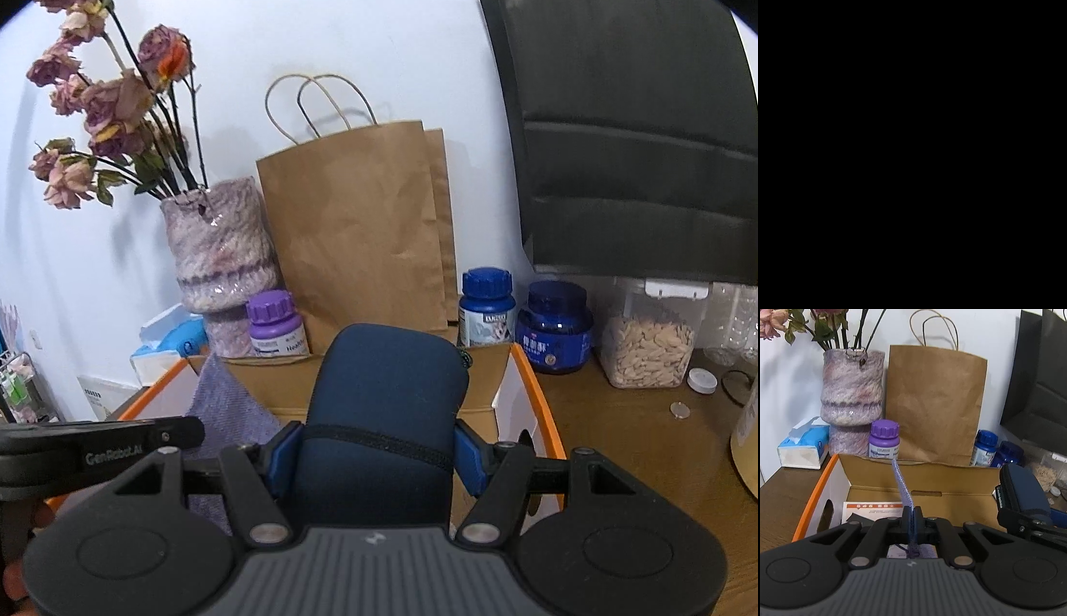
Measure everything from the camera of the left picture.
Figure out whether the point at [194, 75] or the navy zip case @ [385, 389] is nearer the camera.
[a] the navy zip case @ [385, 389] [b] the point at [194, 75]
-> a
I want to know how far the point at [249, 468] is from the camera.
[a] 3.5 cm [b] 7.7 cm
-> b
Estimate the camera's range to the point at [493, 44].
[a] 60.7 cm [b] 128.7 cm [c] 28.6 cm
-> c
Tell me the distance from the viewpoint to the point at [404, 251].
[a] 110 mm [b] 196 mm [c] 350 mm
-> c
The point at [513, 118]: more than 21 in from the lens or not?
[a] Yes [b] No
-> b
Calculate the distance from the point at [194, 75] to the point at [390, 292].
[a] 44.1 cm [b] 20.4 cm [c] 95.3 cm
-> a
